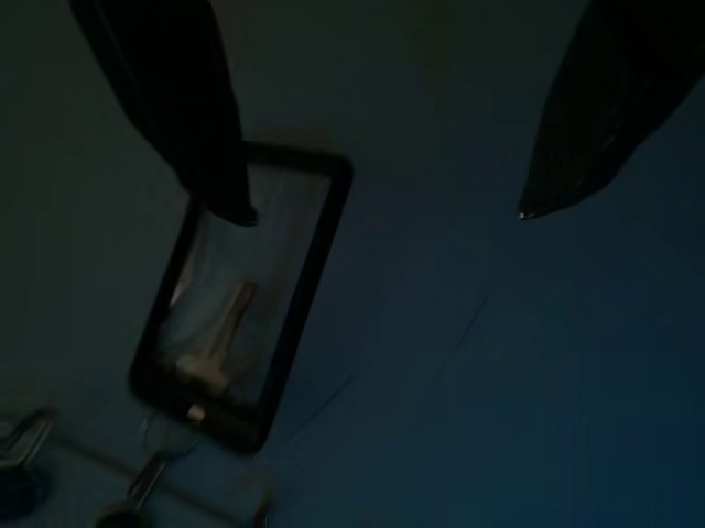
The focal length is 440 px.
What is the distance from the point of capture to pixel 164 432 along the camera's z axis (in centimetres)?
15.4

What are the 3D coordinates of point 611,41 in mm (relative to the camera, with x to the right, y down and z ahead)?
(42, -37, 69)

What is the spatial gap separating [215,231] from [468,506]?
0.132 m

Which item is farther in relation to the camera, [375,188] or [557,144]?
[375,188]

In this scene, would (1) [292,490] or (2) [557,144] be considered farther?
(1) [292,490]

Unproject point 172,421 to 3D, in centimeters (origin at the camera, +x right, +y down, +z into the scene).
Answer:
(-6.4, 5.3, 15.3)

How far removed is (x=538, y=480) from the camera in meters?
0.150

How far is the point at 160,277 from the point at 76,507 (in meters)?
0.087

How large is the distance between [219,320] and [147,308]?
0.089 ft

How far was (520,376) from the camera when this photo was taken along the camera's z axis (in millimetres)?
153

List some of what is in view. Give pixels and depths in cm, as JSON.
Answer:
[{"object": "holder", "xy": [241, 297], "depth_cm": 15.7}]

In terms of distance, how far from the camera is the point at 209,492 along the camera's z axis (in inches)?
6.03

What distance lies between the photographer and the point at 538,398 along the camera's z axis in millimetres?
152

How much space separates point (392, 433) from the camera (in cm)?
15.3

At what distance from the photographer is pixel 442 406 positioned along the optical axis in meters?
0.153

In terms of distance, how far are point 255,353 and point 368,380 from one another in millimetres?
41

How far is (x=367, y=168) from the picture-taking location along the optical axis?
15.9 cm

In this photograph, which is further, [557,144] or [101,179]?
[101,179]
